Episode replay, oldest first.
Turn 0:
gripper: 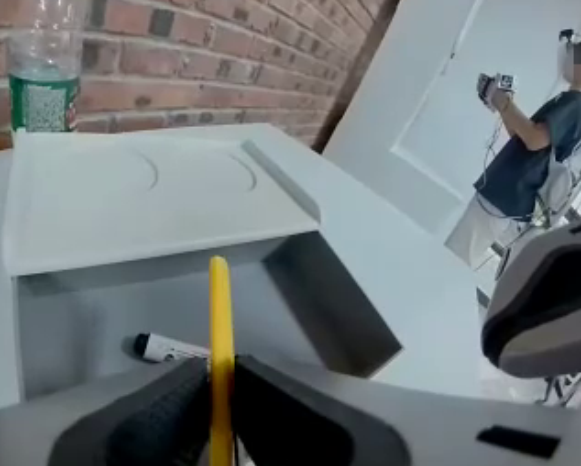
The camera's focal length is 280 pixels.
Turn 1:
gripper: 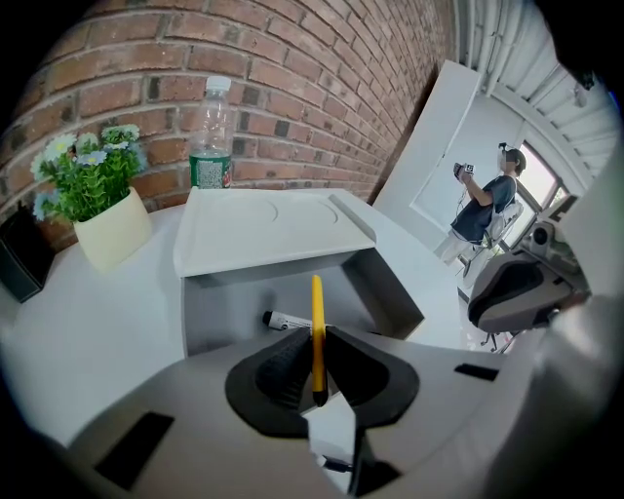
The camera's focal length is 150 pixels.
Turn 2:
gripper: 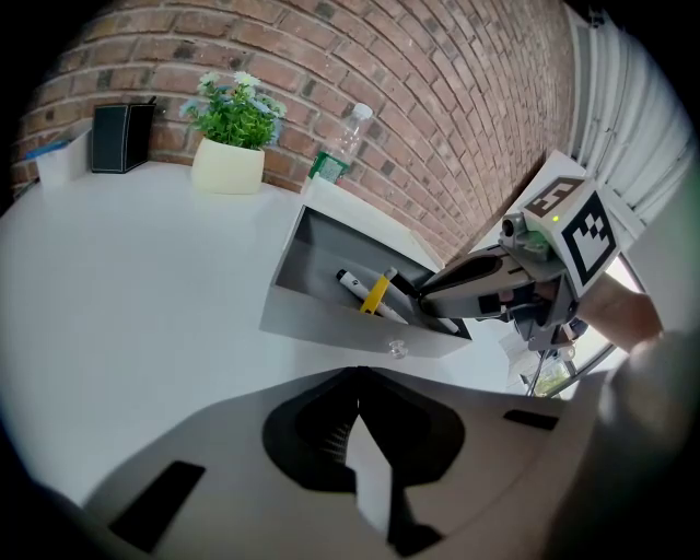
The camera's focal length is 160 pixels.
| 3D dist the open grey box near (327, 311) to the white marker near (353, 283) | 9 centimetres |
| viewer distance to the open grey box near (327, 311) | 10 centimetres |
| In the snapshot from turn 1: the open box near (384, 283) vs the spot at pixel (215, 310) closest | The spot at pixel (215, 310) |
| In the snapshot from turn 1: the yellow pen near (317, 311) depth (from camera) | 12 centimetres |
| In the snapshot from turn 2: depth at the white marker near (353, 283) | 19 centimetres |
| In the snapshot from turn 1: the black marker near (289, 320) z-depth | 14 centimetres |
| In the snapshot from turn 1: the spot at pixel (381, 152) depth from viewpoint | 75 centimetres |
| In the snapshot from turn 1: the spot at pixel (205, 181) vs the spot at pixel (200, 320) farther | The spot at pixel (205, 181) |
